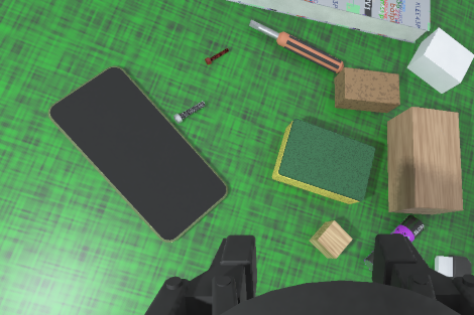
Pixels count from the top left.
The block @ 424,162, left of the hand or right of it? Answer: I'm going with right.
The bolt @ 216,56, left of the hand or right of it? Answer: I'm going with left.
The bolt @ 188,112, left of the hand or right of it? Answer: I'm going with left.
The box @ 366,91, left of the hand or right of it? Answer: I'm going with right.
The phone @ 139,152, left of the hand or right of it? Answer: I'm going with left.
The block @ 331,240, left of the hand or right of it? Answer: I'm going with right.
